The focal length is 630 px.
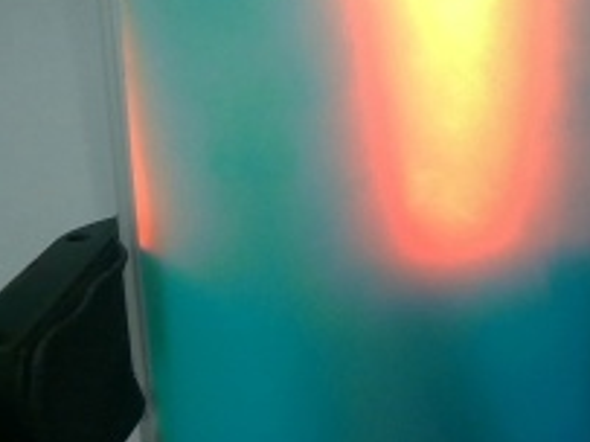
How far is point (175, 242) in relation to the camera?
7.5cm

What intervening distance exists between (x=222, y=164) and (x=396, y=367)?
0.032m

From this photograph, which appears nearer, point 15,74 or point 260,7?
point 260,7

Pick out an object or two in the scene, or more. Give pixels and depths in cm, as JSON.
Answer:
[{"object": "case", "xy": [367, 228], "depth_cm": 7.5}]

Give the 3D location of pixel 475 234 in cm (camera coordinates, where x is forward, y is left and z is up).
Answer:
(7.5, -2.2, -0.2)

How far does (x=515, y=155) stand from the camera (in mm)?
74

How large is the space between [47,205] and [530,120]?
13.9 centimetres

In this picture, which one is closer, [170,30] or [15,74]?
[170,30]

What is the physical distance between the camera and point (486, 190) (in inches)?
2.94

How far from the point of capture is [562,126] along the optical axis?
74 millimetres

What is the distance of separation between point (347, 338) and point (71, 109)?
0.135 metres

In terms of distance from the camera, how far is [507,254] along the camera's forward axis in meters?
0.075

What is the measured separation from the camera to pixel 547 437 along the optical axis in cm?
7.7

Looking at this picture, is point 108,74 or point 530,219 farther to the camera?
point 108,74

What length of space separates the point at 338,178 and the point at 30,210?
0.127 m

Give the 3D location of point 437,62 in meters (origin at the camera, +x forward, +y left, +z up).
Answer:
(0.073, -0.017, 0.019)

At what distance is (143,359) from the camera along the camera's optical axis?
0.078 metres

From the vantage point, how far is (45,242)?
6.74 inches
